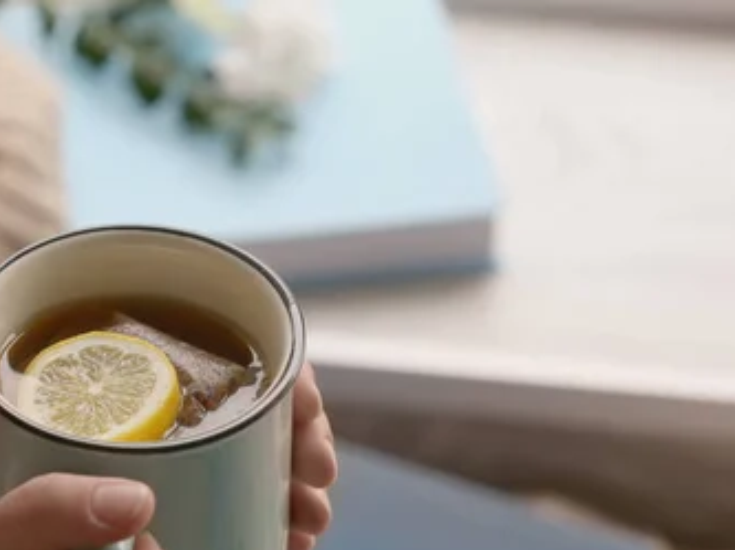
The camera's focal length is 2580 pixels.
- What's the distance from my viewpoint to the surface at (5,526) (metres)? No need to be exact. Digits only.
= 0.62
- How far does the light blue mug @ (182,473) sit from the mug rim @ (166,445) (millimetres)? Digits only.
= 11
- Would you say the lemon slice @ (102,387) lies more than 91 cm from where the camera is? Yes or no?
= No.
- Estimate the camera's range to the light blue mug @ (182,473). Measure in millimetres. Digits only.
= 626
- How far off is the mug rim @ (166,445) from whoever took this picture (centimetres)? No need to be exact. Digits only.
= 62
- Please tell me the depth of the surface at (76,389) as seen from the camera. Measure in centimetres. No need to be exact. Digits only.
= 65
